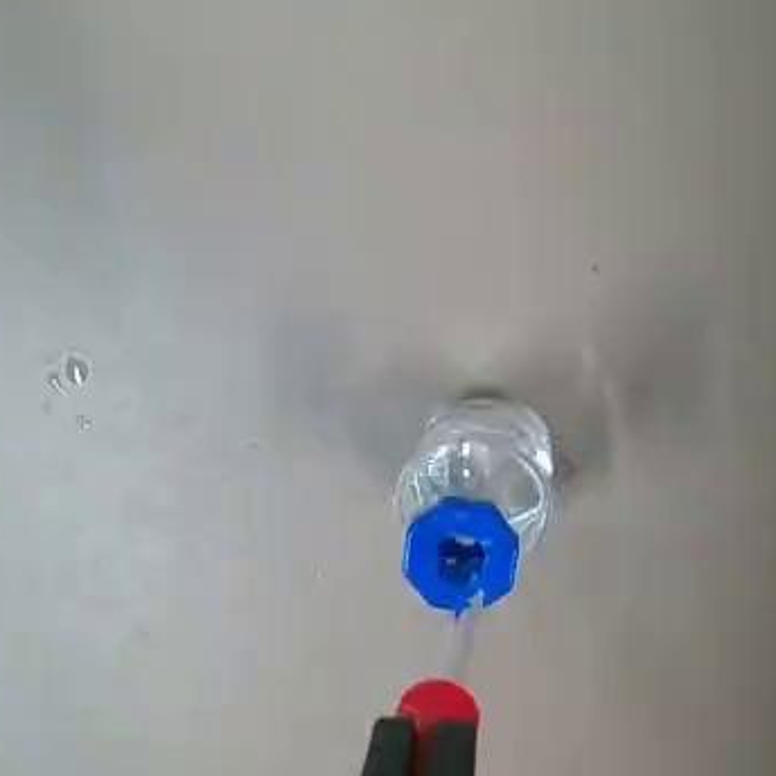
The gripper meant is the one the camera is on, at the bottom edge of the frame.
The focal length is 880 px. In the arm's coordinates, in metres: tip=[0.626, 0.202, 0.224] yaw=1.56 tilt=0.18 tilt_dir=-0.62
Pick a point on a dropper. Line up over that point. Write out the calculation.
Dropper: at (441, 702)
Where the gripper would land: (486, 544)
Gap right in the picture ≈ 0.002 m
Gap up in the picture ≈ 0.011 m, after correcting for the viewing angle (in raw pixels, the point is below the landing spot)
Picture right, in the arm's axes = (cos(yaw), sin(yaw)) = (cos(1.56), sin(1.56)) = (0.011, 1.000)
Picture up, in the arm's axes = (-sin(yaw), cos(yaw)) = (-1.000, 0.011)
Move = gap right × picture right + gap up × picture up = 0.002 × (0.011, 1.000) + 0.011 × (-1.000, 0.011) = (-0.011, 0.002) m
New position = tip + move = (0.626, 0.202) + (-0.011, 0.002) = (0.615, 0.204) m
Distance to move = √((-0.011)² + 0.002²) = 0.011 m
Lined up already (within 0.02 m)? 0.011 < 0.02, so yes
